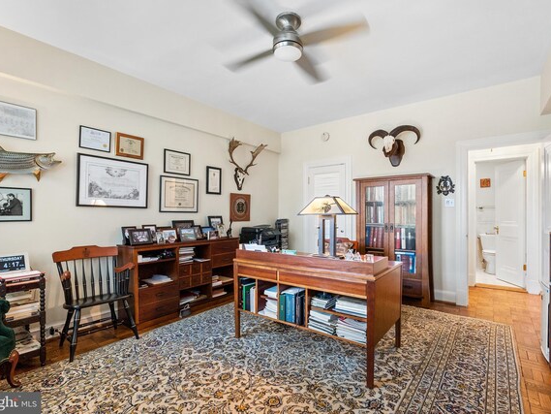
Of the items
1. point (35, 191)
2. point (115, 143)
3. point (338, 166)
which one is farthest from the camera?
point (338, 166)

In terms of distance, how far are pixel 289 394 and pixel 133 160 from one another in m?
2.99

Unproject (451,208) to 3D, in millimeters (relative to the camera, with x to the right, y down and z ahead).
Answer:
(2345, 26, 3646)

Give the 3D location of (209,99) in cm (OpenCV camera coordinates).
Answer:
(-91, -149, 392)

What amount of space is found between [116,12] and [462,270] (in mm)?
4546

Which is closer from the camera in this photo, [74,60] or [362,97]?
[74,60]

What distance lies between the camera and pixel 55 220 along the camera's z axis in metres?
2.85

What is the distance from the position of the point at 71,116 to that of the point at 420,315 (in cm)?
436

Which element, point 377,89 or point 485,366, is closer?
point 485,366

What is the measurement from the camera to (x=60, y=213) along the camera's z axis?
288cm

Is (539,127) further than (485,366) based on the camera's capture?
Yes

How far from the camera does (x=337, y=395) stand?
1.84 metres

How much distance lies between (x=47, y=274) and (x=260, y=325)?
2150mm

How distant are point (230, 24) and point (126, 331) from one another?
3.08 metres

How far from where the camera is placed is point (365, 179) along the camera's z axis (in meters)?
3.99

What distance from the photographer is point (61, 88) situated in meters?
2.77

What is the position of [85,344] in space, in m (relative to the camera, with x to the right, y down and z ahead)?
(-1.76, 1.28, 2.66)

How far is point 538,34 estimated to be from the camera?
2.36 metres

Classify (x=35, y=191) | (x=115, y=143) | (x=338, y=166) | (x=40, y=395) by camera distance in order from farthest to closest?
1. (x=338, y=166)
2. (x=115, y=143)
3. (x=35, y=191)
4. (x=40, y=395)

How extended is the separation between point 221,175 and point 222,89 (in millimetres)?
1334

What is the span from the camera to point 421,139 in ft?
12.8

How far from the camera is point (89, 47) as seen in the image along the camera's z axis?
271 centimetres

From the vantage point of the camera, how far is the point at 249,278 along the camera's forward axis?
2.75m
